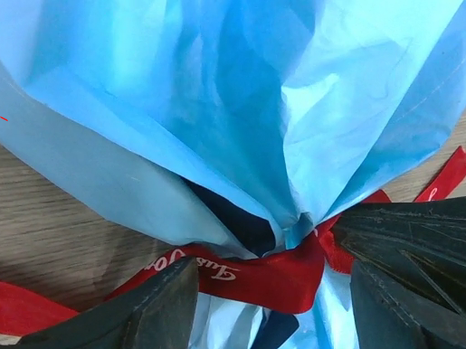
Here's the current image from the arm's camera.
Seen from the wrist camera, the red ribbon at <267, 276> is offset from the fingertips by 1 millimetre to the left.
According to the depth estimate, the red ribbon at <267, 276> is 133 millimetres from the camera.
